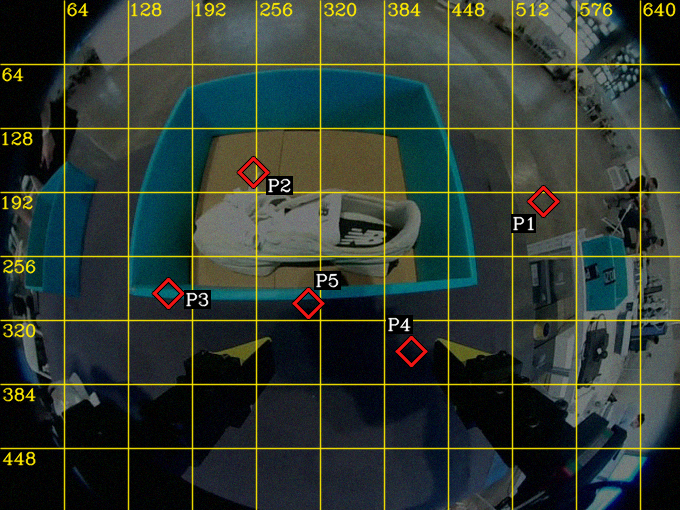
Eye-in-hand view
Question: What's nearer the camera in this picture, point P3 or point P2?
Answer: Point P3

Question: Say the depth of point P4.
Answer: Approx. 32.3 centimeters

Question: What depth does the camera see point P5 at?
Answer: Approx. 30.8 centimeters

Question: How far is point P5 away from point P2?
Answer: Approx. 22.4 centimeters

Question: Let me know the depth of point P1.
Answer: Approx. 155.3 centimeters

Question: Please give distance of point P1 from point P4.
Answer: Approx. 226.6 centimeters

